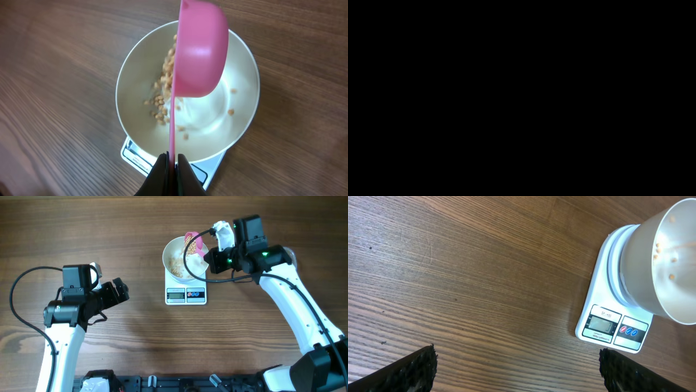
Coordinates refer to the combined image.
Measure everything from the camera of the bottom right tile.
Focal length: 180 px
Input: How big is the gap between the gripper tips and the display at 602,325 (m)?
Output: 0.241 metres
